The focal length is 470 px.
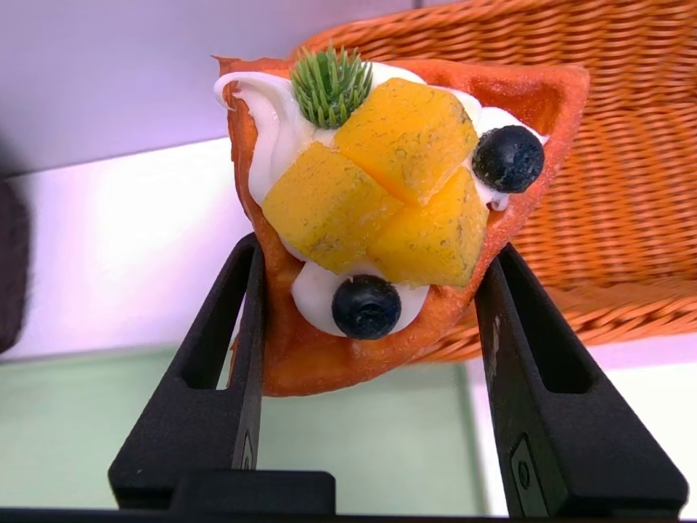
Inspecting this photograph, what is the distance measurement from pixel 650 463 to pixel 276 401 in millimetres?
249

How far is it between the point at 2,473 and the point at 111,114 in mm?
260

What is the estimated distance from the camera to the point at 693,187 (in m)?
0.302

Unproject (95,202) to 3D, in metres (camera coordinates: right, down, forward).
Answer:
(-0.207, -0.048, 0.374)

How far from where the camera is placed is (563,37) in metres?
0.284

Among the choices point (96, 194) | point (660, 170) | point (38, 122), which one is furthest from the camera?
point (96, 194)

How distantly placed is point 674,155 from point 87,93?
15.32 inches

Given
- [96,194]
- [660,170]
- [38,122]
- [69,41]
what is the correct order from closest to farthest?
[69,41] < [660,170] < [38,122] < [96,194]

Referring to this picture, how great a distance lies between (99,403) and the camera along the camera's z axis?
0.312m

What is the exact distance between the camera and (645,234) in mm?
297

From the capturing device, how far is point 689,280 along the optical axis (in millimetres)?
278

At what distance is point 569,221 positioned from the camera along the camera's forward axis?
30.5 cm

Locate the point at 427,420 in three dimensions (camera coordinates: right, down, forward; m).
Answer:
(0.046, 0.094, 0.282)

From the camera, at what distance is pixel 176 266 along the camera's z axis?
0.343 meters

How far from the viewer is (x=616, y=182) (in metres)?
0.310

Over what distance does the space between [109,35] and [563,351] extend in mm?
293

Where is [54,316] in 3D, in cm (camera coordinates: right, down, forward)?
(-22.2, 4.2, 34.4)

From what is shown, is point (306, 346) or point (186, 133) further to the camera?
point (186, 133)

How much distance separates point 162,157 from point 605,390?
36.9cm

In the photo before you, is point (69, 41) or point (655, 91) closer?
point (69, 41)

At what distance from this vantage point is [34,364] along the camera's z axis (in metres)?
0.327

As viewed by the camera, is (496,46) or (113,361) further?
(113,361)

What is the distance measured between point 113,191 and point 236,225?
116 mm
